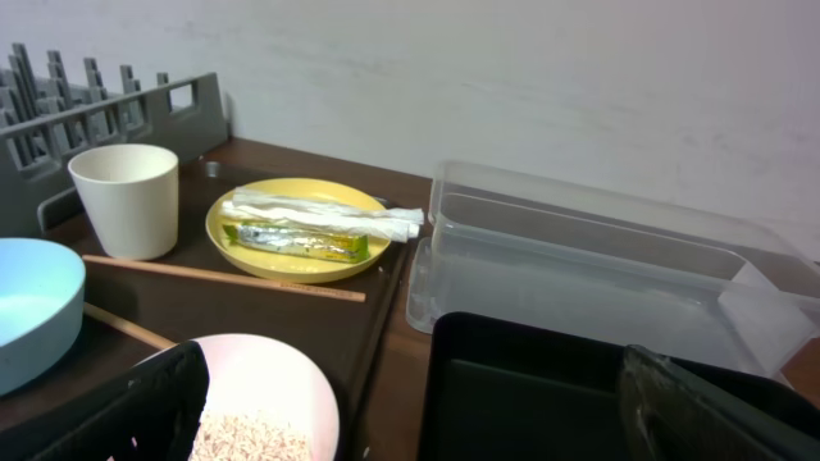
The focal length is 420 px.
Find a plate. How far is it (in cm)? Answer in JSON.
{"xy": [286, 268], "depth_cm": 37.8}
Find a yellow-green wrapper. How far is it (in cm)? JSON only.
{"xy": [286, 241], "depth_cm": 37.9}
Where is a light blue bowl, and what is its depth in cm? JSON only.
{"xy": [41, 266], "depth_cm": 28.8}
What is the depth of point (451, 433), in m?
0.267
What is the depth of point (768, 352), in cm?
32.3
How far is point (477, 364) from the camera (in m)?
0.320
